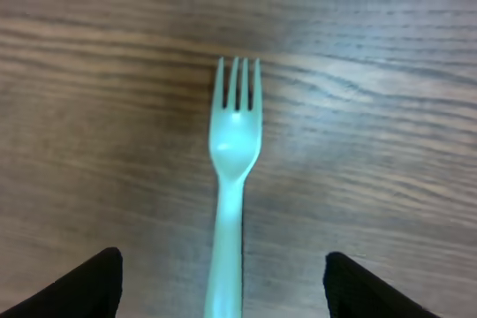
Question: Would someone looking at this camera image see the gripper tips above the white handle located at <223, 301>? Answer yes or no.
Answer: Yes.

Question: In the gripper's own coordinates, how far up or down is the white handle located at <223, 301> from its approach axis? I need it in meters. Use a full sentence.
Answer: The up/down offset of the white handle located at <223, 301> from the tool axis, in gripper coordinates, is 0.067 meters down.

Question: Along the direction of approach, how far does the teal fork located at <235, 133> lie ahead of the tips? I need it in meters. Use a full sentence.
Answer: The along-axis distance from the fingertips to the teal fork located at <235, 133> works out to 0.055 meters.

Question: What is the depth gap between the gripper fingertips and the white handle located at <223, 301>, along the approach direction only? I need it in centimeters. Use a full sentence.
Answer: To be level with the white handle located at <223, 301>, the gripper must still advance 3.6 centimeters.

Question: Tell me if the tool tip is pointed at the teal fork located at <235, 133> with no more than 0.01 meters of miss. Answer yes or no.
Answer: No

